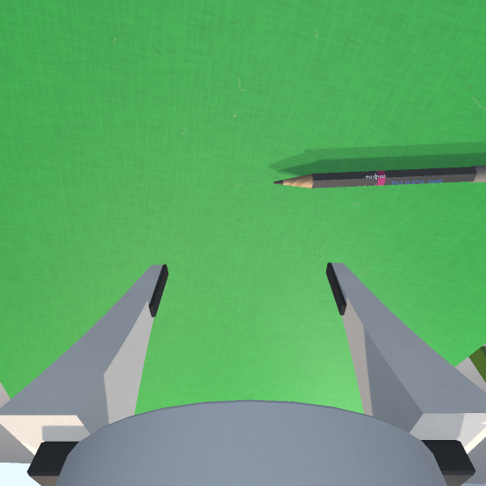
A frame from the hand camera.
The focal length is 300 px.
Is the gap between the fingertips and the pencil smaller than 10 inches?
yes
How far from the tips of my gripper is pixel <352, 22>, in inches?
5.3 inches
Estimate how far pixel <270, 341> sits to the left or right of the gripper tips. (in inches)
right: 1.1 inches
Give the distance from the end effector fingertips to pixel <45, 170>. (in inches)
6.5 inches
